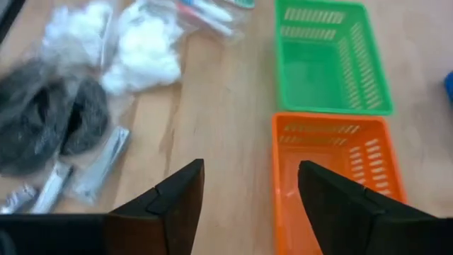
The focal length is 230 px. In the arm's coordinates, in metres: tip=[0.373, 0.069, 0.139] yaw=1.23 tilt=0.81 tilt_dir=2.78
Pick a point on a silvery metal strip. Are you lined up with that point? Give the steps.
Silvery metal strip: at (61, 170)
Spot straight below the gripper: (233, 205)
Offset right in the picture ≈ -0.175 m
Offset up in the picture ≈ 0.029 m
Picture right, in the arm's axes = (cos(yaw), sin(yaw)) = (cos(1.23), sin(1.23)) = (0.334, 0.942)
Picture up, in the arm's axes = (-sin(yaw), cos(yaw)) = (-0.942, 0.334)
Move = offset right · picture right + offset up · picture up = -0.175 · (0.334, 0.942) + 0.029 · (-0.942, 0.334) = (-0.086, -0.155) m
New position = tip + move = (0.373, 0.069) + (-0.086, -0.155) = (0.287, -0.086) m
Distance to move = √((-0.086)² + (-0.155)²) = 0.177 m
Lined up (within 0.02 m)? 0.177 ≥ 0.02, so no
